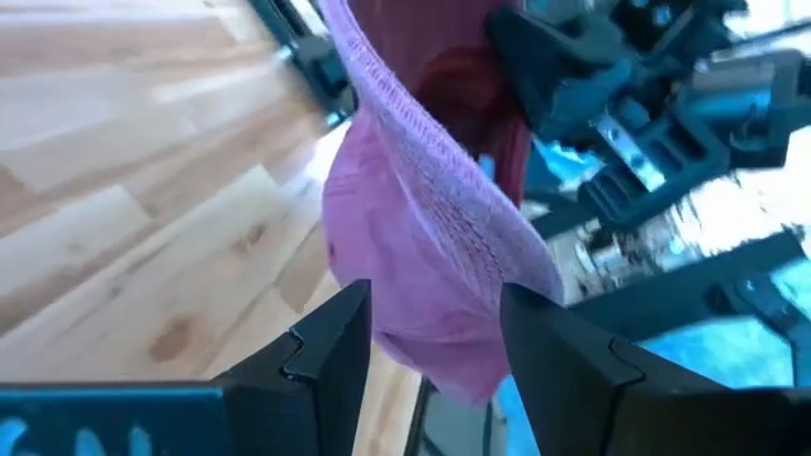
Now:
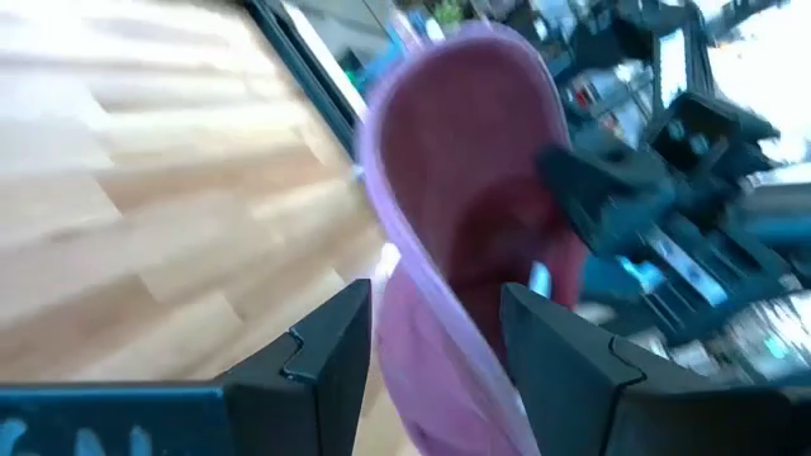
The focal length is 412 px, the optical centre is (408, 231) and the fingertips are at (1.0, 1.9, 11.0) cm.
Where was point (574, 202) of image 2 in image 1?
[526, 80]
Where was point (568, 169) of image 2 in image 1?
[523, 40]
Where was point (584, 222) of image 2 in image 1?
[534, 103]
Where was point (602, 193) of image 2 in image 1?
[556, 70]
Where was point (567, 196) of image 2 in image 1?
[519, 73]
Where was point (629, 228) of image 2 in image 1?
[578, 110]
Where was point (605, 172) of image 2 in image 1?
[561, 46]
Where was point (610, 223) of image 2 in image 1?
[559, 104]
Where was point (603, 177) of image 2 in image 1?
[559, 52]
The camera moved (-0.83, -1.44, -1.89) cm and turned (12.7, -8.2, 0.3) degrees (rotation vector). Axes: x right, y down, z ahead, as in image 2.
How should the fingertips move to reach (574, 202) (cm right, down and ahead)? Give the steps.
In image 1: (526, 80)
Lens distortion: small
Corrected for the turn = (526, 80) rotated by (-12.7, 8.2, -0.3) degrees = (584, 172)
Parallax in y = 172 - 202 = -30 px
Pixels from centre = 172 - 231 = -59 px
Depth = (focal length · move down - pixels from centre · move ahead) / parallax = (412 · (-1.44) - (-59) · (-1.89)) / (-30) = (-593.28 - 111.51) / (-30) = -704.79 / (-30) = 23.5 cm
Right of the camera = (x - centre x) · depth / focal length = (574 - 408) · 23.5 / 412 = 9.5 cm
Down from the camera = (y - centre y) · depth / focal length = (202 - 231) · 23.5 / 412 = -1.7 cm
Offset = (right, down, depth) - fingertips = (9.5, -1.7, 23.5) - (1.0, 1.9, 11.0) = (8.5, -3.6, 12.5) cm
Would closing now pinch that exact spot? no
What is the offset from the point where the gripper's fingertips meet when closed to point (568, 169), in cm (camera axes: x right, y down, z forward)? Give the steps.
In image 1: (523, 40)
Lens distortion: small
Corrected for the turn = (523, 40) rotated by (-12.7, 8.2, -0.3) degrees = (578, 135)
Parallax in y = 135 - 169 = -34 px
Pixels from centre = 135 - 231 = -96 px
Depth = (focal length · move down - pixels from centre · move ahead) / parallax = (412 · (-1.44) - (-96) · (-1.89)) / (-34) = (-593.28 - 181.44) / (-34) = -774.72 / (-34) = 22.8 cm
Right of the camera = (x - centre x) · depth / focal length = (568 - 408) · 22.8 / 412 = 8.9 cm
Down from the camera = (y - centre y) · depth / focal length = (169 - 231) · 22.8 / 412 = -3.4 cm
Offset = (right, down, depth) - fingertips = (8.9, -3.4, 22.8) - (1.0, 1.9, 11.0) = (7.9, -5.3, 11.8) cm
Would closing now pinch that exact spot? no
